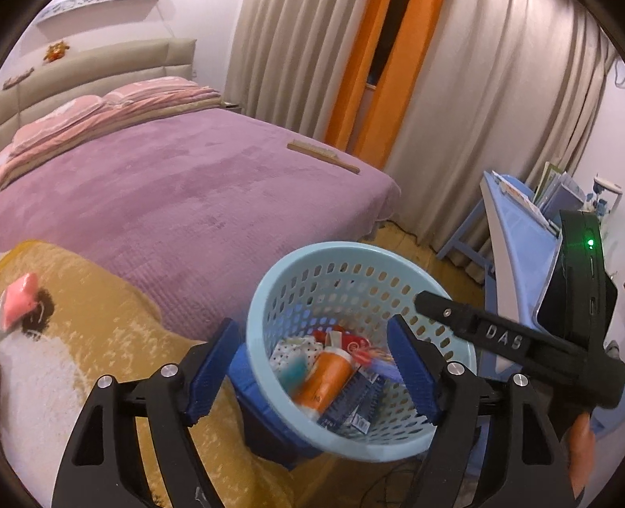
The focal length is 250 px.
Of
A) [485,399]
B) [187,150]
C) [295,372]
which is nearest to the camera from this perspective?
[485,399]

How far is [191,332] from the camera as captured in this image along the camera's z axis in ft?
1.180

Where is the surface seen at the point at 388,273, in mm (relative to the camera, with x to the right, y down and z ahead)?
(110, 28, 344)

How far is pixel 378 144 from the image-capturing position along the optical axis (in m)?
1.552

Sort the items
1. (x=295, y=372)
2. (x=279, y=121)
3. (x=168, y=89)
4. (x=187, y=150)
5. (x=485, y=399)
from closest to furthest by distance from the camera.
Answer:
(x=485, y=399) < (x=295, y=372) < (x=187, y=150) < (x=168, y=89) < (x=279, y=121)

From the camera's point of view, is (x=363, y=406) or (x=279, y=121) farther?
(x=279, y=121)

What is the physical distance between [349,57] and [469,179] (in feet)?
3.894

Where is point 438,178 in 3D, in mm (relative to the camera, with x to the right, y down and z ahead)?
(841, -506, 1437)

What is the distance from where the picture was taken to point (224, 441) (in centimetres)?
11.8

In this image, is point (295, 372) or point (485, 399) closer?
point (485, 399)

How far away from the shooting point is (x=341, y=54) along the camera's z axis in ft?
4.264

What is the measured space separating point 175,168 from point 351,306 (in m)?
0.722

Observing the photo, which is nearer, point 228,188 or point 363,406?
point 363,406

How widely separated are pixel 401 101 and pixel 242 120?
1025mm

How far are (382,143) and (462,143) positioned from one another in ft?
1.843

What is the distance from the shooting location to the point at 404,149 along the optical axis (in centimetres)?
146.3

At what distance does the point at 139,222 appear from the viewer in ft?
1.598

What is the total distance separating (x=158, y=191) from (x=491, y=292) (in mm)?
1810

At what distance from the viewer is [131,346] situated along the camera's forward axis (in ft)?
0.447

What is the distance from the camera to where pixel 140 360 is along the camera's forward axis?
0.133 metres

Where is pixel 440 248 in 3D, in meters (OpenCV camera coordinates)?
(0.938, -0.042, 1.631)

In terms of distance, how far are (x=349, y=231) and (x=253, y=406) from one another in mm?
631

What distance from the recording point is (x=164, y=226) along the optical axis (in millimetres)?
500
